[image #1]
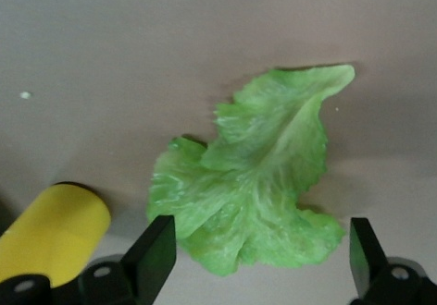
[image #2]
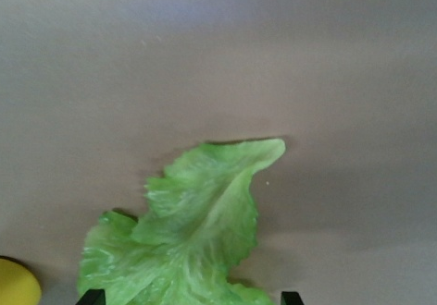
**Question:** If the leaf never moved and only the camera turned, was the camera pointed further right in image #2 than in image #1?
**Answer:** yes

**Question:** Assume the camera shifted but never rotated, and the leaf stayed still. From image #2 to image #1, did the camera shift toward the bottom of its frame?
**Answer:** yes

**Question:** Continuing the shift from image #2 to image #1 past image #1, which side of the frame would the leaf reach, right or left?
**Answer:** right

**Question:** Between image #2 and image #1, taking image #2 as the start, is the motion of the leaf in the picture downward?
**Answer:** no

